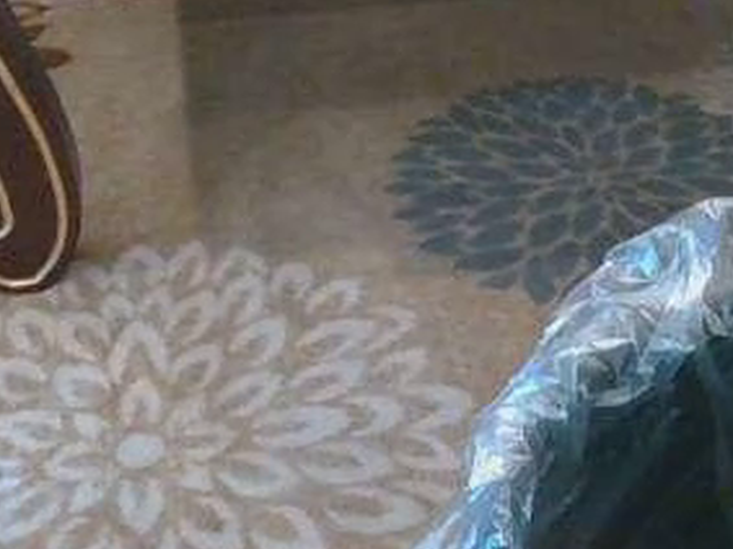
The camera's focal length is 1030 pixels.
Could you estimate how far the point at (306, 192) is from the camera? I need it in cm.
93 centimetres
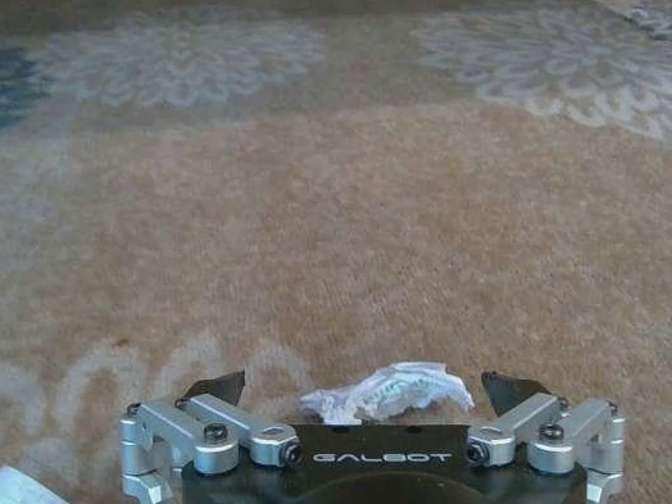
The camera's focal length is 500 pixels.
Could you estimate how far the point at (19, 19) is from the camera? I need it in cm.
67 centimetres
